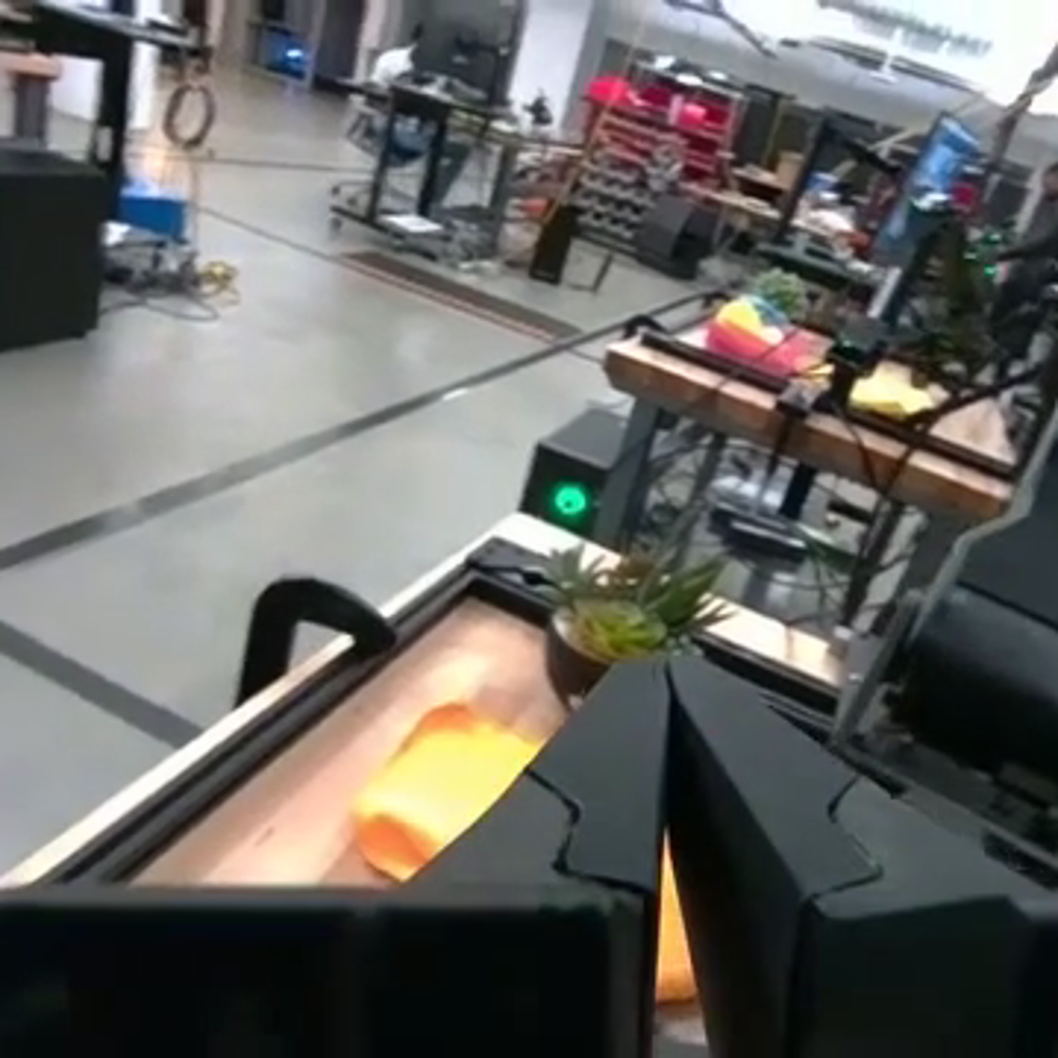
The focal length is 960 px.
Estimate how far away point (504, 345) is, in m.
4.932
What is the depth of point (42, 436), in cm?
265.3
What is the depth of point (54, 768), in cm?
159.9
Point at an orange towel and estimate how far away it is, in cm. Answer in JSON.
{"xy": [456, 762], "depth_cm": 57.5}
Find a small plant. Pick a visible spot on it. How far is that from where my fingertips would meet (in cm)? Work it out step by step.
Where the fingertips would meet: at (679, 703), depth ≈ 11.0 cm
Small plant: at (633, 603), depth ≈ 66.3 cm
Ahead = object depth - fingertip depth = 66.3 - 11.0 = 55.3 cm
Right of the fingertips ≈ 1.9 cm
Down from the fingertips ≈ 2.7 cm
Straight-line distance = √(ahead² + right² + down²) = √(55.3² + 1.9² + 2.7²) = 55.4 cm
